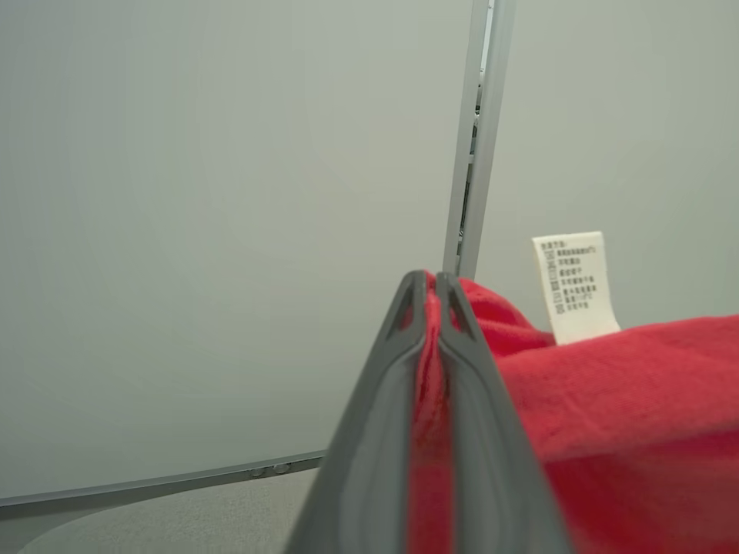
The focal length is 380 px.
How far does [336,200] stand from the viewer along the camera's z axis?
69.8cm

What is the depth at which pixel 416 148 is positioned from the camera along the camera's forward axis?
2.261ft

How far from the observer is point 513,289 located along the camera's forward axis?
0.83m

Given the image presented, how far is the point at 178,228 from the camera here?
2.191 ft

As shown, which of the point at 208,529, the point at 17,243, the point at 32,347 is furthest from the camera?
the point at 32,347

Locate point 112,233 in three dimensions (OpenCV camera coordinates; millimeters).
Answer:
(-412, -71, 651)

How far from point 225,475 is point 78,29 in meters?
0.84

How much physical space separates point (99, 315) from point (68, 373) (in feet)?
0.43

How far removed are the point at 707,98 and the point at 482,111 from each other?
0.56m

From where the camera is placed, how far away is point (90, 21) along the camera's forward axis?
543 millimetres

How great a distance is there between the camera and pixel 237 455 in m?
0.86

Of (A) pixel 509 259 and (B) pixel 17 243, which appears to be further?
(A) pixel 509 259

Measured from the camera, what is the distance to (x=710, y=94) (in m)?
0.74

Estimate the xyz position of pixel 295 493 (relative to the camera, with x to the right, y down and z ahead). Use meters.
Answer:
(-0.091, 0.272, 0.492)

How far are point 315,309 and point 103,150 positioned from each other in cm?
42.4

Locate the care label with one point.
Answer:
[576,286]

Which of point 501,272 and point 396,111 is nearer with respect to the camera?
point 396,111

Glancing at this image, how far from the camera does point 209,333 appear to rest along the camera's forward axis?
0.75 meters
